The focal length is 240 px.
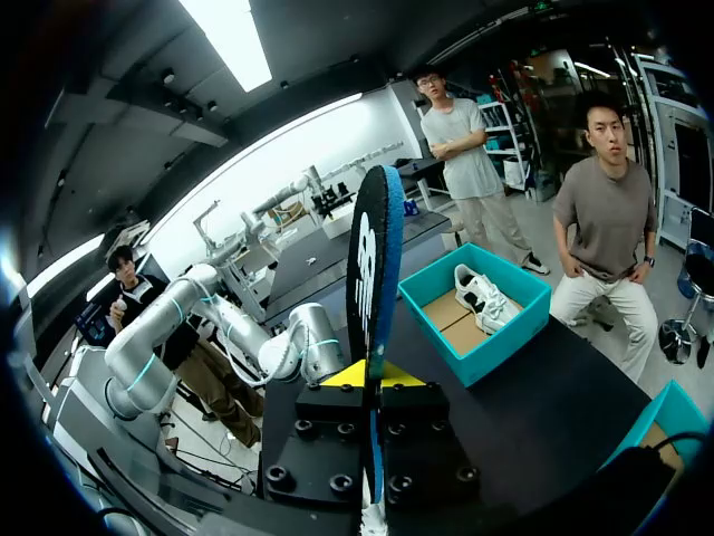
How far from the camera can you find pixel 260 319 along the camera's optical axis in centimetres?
209.3

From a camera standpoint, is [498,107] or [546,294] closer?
[546,294]

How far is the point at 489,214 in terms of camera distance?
1.52 m

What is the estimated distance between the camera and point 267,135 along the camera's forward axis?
354.7 cm

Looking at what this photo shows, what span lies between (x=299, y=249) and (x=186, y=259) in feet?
12.54

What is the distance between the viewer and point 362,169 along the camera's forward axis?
3.72 m

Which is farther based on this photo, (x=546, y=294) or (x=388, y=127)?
(x=388, y=127)

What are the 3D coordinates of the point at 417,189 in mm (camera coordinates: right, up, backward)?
(884, 1757, -4542)

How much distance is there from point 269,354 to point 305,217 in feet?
13.73

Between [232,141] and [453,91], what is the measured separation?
13.429ft

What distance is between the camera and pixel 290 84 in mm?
3162

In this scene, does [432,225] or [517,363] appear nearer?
[517,363]

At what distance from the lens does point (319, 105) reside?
3642 mm

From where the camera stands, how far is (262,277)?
8.436 feet

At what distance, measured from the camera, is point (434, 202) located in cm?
397.6

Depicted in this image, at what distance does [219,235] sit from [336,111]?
137.74 inches

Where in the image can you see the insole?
[370, 257]

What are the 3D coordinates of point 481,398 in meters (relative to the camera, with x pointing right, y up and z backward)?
(0.255, -0.295, -0.464)
